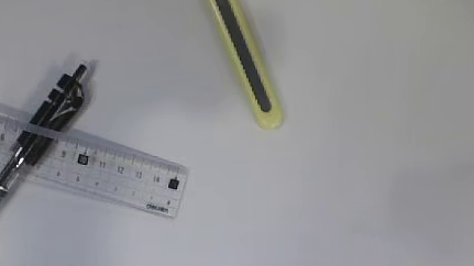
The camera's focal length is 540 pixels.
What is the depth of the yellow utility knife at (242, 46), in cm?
28.9
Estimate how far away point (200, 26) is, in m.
0.291
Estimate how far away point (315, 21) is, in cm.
29.9
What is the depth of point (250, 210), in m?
0.305
